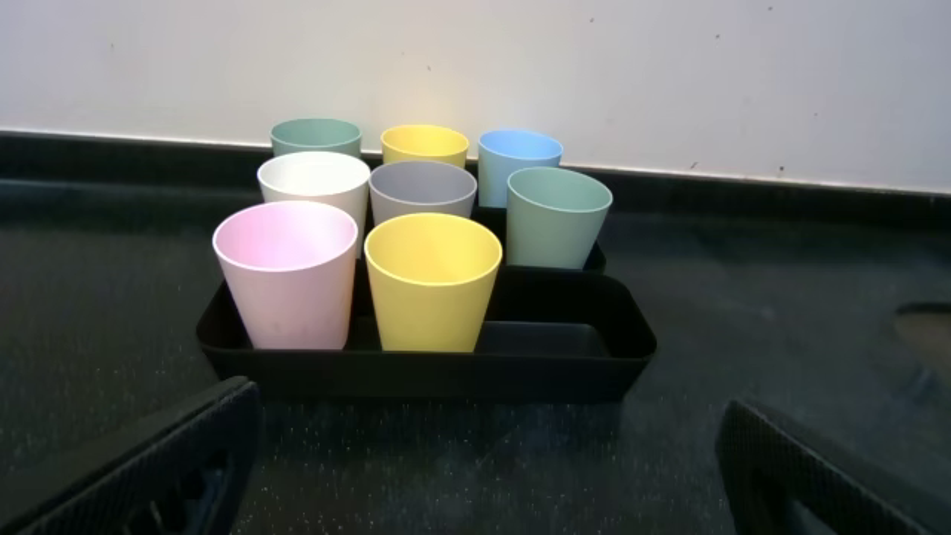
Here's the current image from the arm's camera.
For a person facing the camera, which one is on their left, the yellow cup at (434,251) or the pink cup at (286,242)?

the yellow cup

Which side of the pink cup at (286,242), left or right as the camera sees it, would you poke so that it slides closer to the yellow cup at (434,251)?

left

